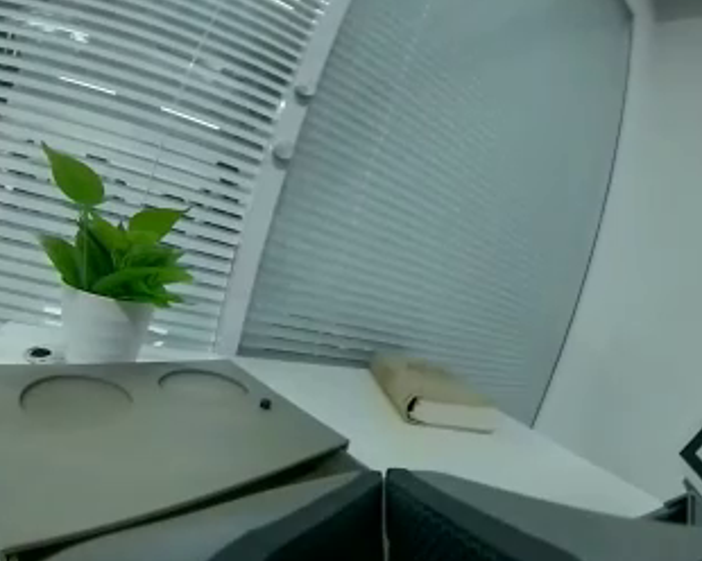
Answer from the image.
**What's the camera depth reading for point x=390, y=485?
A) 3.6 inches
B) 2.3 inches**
A

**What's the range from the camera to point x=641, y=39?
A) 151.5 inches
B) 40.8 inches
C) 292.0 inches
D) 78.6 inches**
B

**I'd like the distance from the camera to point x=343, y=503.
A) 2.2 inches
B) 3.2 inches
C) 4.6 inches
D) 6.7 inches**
B

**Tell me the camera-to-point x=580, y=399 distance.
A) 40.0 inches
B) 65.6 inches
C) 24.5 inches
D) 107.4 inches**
A

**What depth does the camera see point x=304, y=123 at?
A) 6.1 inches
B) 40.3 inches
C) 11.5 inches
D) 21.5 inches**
D

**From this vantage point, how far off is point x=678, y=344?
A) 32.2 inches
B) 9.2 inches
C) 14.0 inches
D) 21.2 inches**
A

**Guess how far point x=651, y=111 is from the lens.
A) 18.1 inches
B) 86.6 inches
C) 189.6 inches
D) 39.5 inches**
D

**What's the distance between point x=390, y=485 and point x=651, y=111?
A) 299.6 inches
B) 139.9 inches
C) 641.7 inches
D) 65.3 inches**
D

